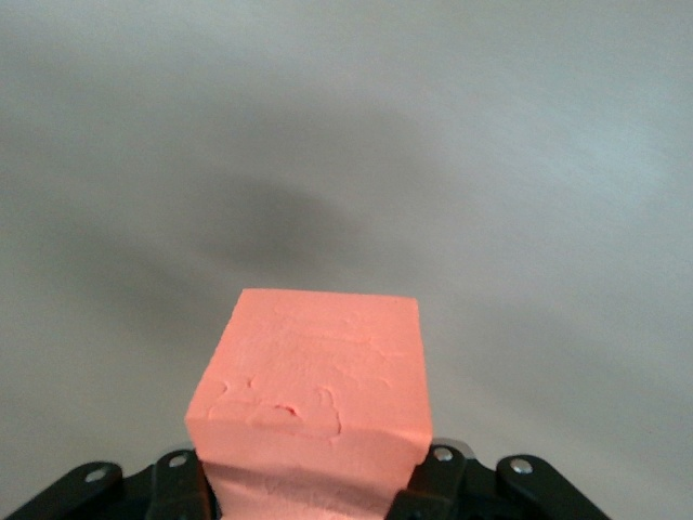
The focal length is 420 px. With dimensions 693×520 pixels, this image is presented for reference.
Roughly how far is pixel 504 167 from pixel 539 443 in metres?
0.229

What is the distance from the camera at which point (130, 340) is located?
38.6cm

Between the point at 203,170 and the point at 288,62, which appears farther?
the point at 203,170

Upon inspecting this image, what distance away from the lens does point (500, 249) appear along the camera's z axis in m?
0.305

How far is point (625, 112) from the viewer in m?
0.264

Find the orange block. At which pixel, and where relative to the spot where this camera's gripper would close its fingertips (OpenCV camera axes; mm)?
(315, 378), offset (1, -27, -45)

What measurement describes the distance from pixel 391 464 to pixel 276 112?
0.264 meters

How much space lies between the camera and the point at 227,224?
33.8 centimetres

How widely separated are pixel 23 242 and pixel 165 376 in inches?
7.03

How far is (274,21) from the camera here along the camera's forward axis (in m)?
0.288

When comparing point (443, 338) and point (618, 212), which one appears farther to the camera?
point (443, 338)

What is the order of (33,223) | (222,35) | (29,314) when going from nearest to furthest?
(222,35)
(33,223)
(29,314)

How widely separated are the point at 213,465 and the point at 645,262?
304 millimetres

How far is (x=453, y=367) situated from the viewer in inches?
13.30

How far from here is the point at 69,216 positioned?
364 millimetres

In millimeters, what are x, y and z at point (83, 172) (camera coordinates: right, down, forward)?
(-224, -75, 351)

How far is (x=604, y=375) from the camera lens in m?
0.318

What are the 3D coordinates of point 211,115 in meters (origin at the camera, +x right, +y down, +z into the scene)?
(-0.104, -0.111, 0.316)
